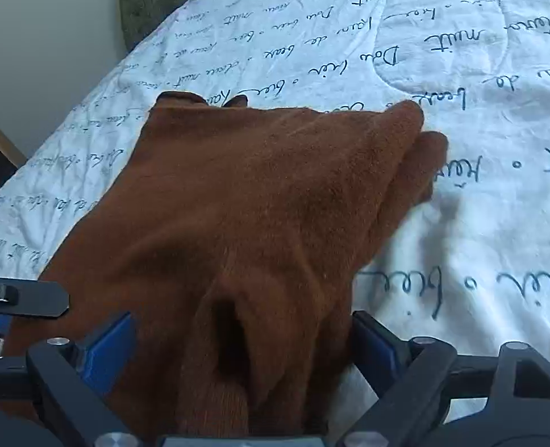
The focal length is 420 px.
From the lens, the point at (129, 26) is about 1.012 m away.
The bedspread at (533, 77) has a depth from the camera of 0.197 m.
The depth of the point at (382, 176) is 0.149 m.
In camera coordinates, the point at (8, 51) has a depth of 0.955 m.
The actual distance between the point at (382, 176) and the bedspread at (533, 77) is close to 0.134 m.
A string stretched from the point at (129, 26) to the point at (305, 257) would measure 1.107 m.
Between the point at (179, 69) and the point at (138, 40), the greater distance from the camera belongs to the point at (138, 40).
